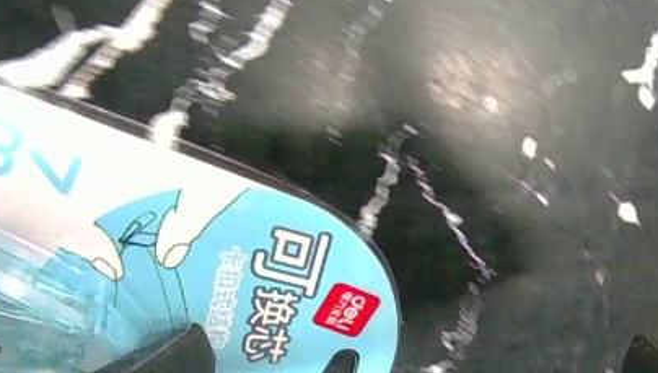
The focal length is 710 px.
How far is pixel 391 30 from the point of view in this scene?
13.6cm

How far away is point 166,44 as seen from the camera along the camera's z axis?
0.13 m

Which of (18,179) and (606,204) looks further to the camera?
(606,204)

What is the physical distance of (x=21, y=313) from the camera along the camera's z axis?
139mm

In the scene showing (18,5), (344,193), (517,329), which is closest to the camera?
(18,5)

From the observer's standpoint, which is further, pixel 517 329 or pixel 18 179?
pixel 517 329

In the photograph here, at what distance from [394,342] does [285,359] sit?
0.084ft

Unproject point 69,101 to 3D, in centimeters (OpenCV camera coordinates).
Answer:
(-4.4, -1.4, 13.0)

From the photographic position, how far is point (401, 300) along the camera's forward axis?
160mm

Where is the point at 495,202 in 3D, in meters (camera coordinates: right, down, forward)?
(0.038, 0.004, 0.155)

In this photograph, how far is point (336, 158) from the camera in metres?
0.14

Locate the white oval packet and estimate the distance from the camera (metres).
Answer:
(69, 289), 0.139 metres

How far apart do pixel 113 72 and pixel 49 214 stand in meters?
0.03

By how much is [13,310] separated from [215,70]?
0.193ft

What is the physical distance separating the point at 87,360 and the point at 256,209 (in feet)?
0.15

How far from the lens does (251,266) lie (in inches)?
5.71

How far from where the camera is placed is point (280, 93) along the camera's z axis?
0.14m

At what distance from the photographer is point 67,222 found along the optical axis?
0.14m
